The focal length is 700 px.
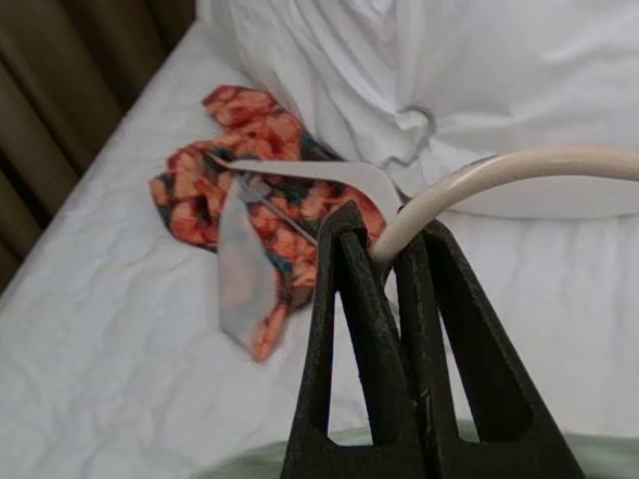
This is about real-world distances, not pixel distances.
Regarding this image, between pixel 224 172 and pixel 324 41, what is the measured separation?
0.798 ft

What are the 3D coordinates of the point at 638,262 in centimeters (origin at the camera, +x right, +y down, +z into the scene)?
(39.6, 2.9, 85.6)

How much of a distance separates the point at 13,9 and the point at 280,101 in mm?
972

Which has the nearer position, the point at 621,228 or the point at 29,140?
the point at 621,228

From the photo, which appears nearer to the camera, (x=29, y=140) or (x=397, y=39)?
(x=397, y=39)

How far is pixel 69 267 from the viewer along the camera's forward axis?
3.429 feet

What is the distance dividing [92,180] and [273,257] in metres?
0.405

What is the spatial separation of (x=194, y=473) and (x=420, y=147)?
492 millimetres

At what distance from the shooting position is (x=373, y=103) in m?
0.932

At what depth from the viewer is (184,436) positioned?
2.722 ft

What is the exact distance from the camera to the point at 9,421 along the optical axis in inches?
35.06

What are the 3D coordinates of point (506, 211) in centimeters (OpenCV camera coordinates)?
(24.6, -3.7, 91.6)

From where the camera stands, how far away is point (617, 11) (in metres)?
0.766

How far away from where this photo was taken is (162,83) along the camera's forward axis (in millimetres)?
1281

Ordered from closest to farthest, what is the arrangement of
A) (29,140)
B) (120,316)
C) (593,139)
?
(593,139)
(120,316)
(29,140)

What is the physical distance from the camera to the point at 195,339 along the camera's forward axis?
0.920 m

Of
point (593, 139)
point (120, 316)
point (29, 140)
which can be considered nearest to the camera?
point (593, 139)

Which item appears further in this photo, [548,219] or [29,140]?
[29,140]

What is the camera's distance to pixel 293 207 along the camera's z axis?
0.996 meters

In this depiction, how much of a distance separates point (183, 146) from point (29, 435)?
0.456m

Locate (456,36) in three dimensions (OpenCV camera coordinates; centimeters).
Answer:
(16.5, -24.6, 84.5)

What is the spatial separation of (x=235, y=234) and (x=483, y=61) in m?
0.403

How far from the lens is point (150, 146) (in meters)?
1.178
